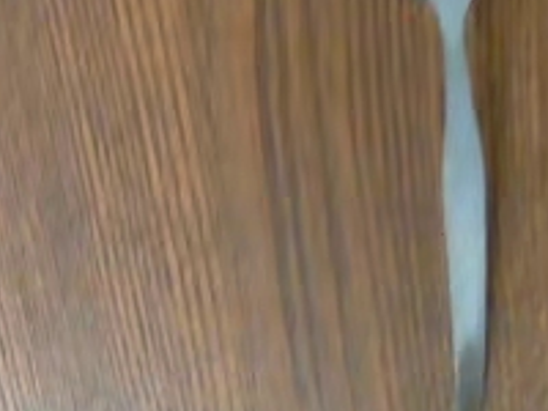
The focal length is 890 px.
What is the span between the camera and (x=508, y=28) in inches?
7.05

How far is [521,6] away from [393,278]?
0.064 m

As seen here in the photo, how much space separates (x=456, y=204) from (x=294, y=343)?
0.154 ft

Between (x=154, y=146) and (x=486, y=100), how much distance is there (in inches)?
2.73

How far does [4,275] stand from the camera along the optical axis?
19.9 cm

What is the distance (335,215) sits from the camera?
19.2 cm

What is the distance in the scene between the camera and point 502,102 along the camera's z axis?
18.3 centimetres

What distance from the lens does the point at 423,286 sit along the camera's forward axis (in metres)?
0.194

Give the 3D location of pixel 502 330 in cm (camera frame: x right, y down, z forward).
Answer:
(5.1, 2.8, 19.6)

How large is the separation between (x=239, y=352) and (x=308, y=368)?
1.5cm

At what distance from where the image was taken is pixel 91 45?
0.185 meters

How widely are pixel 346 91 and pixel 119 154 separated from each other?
0.158ft

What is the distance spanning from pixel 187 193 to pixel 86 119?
0.082ft

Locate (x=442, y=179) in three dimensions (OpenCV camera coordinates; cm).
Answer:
(3.6, -0.6, 18.8)

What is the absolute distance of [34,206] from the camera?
19.5 cm

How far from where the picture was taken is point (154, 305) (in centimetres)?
19.9

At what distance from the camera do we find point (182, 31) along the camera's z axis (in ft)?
0.602

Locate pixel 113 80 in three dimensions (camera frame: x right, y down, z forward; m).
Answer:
(-0.031, -0.025, 0.187)
